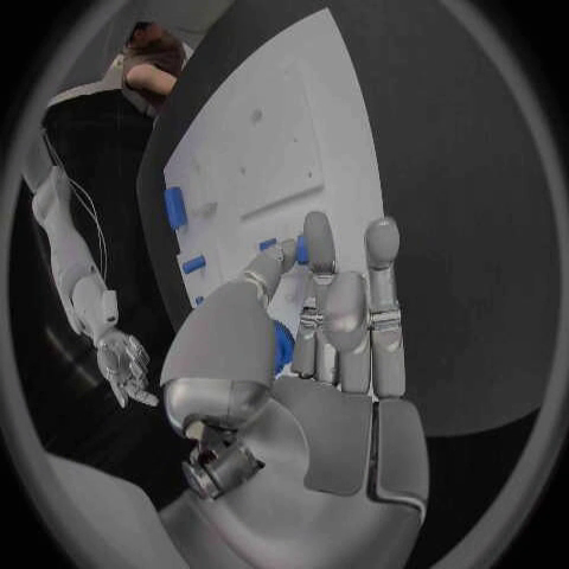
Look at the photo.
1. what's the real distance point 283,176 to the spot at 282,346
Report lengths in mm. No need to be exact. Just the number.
167
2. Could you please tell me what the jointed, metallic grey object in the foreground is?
It is a robotic hand with jointed fingers.
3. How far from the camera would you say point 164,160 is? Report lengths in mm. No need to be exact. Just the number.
277
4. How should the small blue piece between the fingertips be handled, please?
Please hold it with a gentle but steady pinch so that it doesn't slip or get dropped.
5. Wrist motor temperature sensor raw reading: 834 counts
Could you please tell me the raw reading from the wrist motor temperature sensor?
The wrist motor temperature sensor's raw reading is 834 counts.
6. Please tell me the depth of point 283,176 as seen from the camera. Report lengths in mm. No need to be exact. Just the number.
146
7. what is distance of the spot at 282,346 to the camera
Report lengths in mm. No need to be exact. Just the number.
211
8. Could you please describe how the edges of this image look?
The edges are dark and curved, with a rounded, fisheye-like border around the view.
